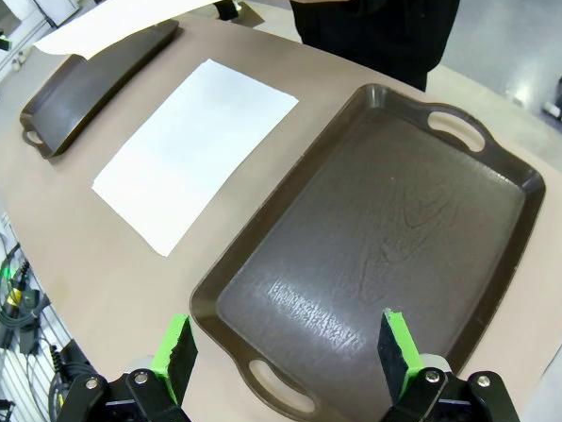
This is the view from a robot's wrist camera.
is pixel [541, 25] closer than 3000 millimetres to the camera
Yes
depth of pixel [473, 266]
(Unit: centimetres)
Roughly 34 centimetres.
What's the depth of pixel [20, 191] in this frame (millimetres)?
Maybe 561 millimetres.
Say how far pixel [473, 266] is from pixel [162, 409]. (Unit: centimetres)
It's about 36 centimetres.
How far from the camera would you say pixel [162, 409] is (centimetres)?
Roughly 7 centimetres.
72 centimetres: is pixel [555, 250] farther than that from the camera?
No
